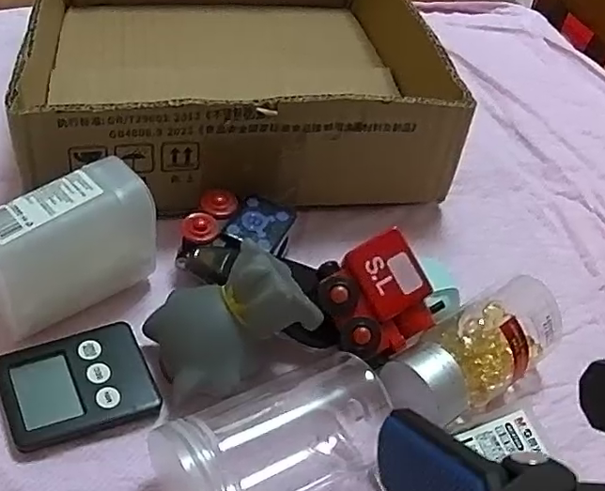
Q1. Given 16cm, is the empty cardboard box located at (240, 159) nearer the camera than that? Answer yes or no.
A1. No.

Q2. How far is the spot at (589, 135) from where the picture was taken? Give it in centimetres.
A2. 51.9

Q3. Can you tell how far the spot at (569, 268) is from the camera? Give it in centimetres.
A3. 41.5

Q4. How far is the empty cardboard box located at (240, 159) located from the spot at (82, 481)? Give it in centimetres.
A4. 18.5

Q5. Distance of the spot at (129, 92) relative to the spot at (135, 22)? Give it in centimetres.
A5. 10.4

